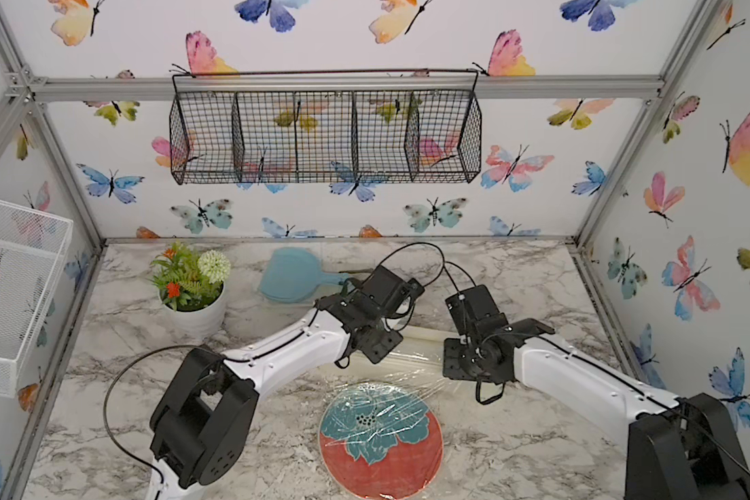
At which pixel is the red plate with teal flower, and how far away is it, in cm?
(379, 443), 90.3 cm
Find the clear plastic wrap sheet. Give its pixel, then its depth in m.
(378, 442), 0.903 m
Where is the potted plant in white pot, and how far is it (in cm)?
(190, 284), 94.1 cm
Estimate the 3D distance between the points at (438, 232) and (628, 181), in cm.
41.4
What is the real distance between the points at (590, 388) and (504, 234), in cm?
79.3
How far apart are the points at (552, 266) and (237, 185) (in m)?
0.75
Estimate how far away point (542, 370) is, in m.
0.60
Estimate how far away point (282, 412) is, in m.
0.95
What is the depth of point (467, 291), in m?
0.73
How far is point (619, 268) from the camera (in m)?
1.14
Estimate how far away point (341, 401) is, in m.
0.94
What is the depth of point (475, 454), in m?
0.90
